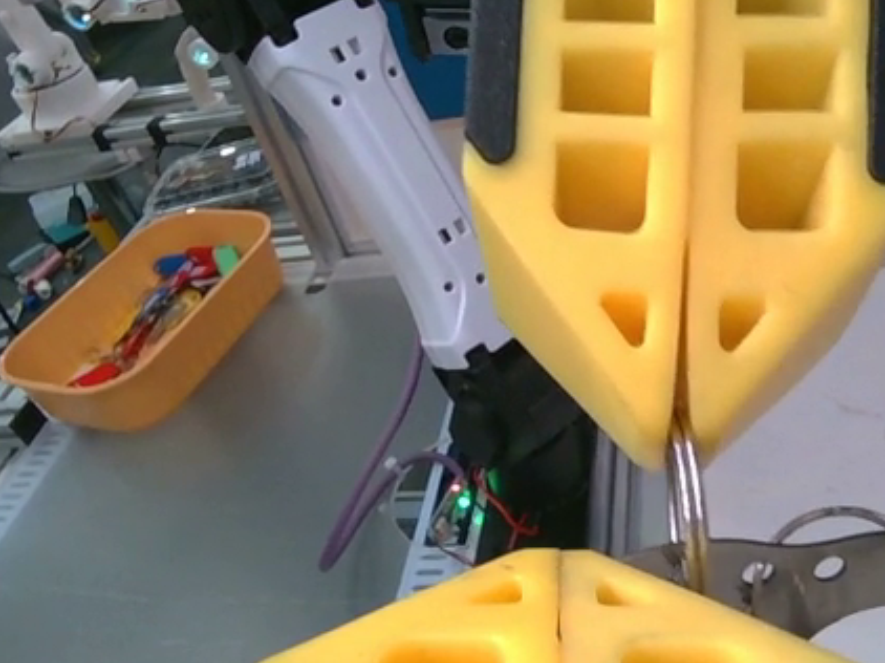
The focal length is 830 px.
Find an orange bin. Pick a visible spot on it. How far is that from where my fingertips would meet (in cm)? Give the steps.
Where the fingertips would meet: at (563, 590), depth ≈ 9.4 cm
Orange bin: at (78, 328), depth ≈ 75.5 cm
Ahead = object depth − fingertip depth = 75.5 − 9.4 = 66.1 cm
Right of the fingertips ≈ -43.7 cm
Down from the fingertips ≈ -0.4 cm
Distance = √(ahead² + right² + down²) = √(66.1² + (-43.7)² + (-0.4)²) = 79.2 cm
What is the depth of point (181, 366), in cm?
68.7
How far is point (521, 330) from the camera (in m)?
0.101
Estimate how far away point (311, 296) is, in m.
0.789
